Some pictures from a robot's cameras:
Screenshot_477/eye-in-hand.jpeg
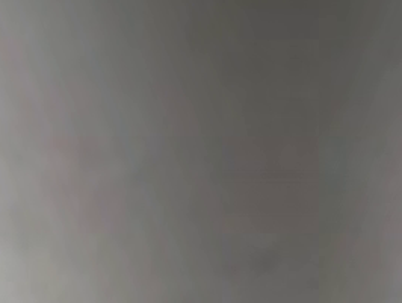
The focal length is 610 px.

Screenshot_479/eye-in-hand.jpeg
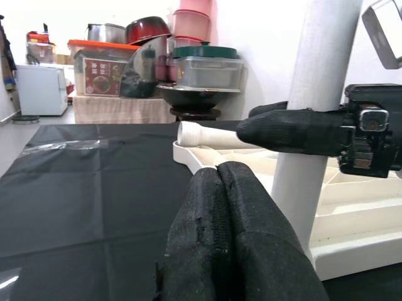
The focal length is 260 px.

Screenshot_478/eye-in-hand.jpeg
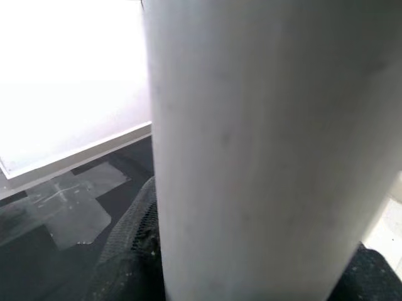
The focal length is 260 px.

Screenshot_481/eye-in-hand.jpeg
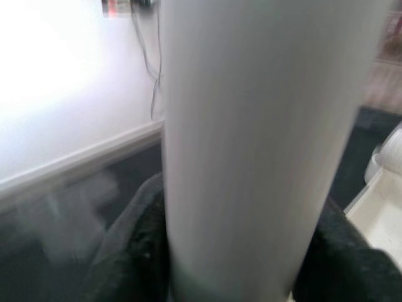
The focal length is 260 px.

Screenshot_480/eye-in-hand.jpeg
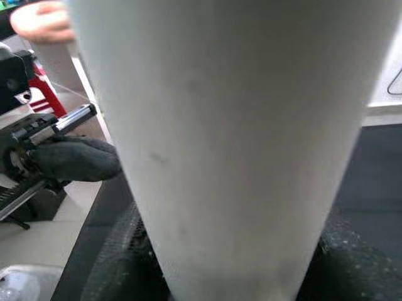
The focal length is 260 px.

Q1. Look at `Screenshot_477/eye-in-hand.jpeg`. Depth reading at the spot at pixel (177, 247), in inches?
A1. about 2.1 inches

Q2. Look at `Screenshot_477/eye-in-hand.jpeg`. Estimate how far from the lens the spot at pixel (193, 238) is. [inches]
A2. about 2.0 inches

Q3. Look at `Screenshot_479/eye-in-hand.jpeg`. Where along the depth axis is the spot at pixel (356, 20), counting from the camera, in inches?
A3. about 5.8 inches

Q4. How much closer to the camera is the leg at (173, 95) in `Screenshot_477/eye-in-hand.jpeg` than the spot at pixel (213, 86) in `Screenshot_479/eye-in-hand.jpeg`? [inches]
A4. 41.4 inches

